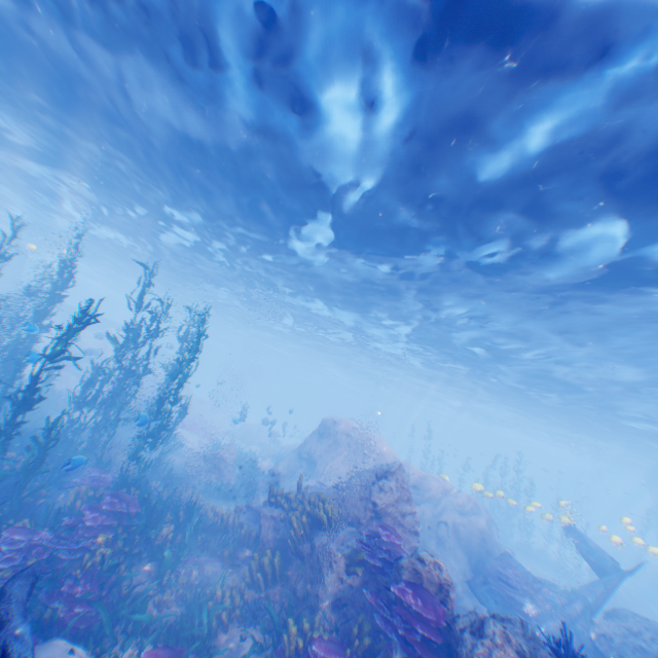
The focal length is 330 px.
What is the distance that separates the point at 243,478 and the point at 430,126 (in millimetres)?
19882

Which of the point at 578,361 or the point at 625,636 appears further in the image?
the point at 578,361

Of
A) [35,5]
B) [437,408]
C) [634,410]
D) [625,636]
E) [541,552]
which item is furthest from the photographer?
[437,408]

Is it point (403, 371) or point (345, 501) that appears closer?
point (345, 501)

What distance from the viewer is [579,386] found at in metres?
21.8

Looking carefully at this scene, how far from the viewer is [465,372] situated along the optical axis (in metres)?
28.8

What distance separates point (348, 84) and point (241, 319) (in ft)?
124

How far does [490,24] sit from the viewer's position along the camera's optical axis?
5797 millimetres

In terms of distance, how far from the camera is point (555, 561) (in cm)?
2686

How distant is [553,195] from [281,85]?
25.1 feet

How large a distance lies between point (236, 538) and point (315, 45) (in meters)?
13.5

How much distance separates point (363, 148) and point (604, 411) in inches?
1105

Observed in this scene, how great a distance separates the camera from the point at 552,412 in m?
31.4

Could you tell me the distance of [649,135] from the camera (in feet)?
21.5

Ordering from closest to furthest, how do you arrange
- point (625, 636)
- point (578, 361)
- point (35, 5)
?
point (35, 5) < point (625, 636) < point (578, 361)

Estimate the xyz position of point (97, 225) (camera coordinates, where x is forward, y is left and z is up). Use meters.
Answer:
(26.02, 18.33, 8.17)

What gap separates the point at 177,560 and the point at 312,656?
4000 millimetres

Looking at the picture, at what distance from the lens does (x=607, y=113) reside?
6461 millimetres

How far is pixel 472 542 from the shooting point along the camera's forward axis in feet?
50.0

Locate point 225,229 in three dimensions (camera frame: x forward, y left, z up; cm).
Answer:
(1808, 568, 545)

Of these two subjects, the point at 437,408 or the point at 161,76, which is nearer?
the point at 161,76

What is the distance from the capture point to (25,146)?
17.1 m

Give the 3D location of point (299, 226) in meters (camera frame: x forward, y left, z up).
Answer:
(14.90, 1.33, 4.63)
